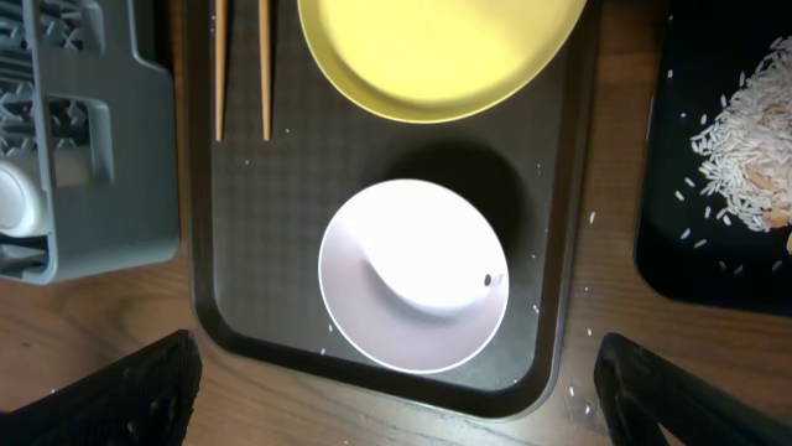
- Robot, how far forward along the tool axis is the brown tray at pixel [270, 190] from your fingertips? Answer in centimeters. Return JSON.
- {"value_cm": 23.2}
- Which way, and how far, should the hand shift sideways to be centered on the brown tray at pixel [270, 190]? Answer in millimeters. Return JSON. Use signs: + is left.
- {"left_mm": 100}
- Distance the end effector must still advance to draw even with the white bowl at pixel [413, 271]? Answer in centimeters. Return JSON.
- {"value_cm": 17.6}
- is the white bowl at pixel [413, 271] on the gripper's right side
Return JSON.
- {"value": true}
